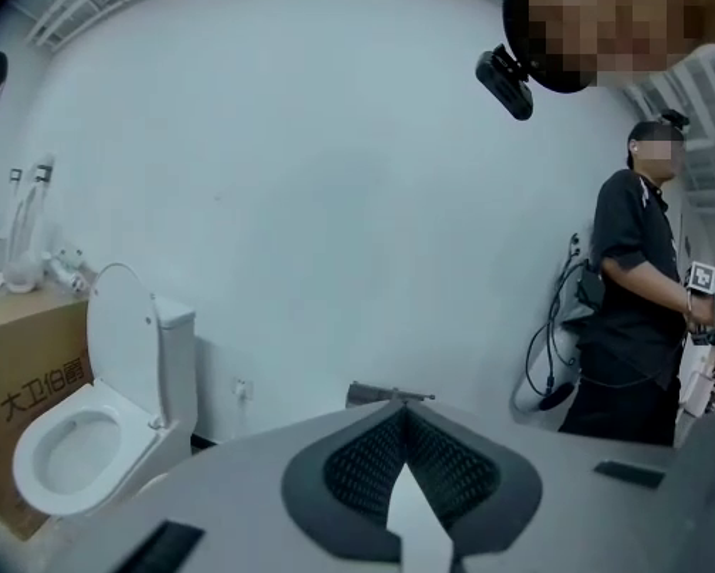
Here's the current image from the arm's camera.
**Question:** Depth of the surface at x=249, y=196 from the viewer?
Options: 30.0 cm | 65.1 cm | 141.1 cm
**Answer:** 65.1 cm

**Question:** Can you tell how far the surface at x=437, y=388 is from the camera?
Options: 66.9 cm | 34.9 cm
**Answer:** 66.9 cm

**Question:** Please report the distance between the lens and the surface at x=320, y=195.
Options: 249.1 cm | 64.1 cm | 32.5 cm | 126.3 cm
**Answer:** 64.1 cm

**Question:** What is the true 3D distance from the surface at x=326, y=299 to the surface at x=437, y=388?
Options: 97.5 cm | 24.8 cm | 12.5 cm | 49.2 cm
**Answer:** 49.2 cm

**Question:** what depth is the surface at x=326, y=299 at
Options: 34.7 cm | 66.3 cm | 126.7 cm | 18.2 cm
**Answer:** 66.3 cm

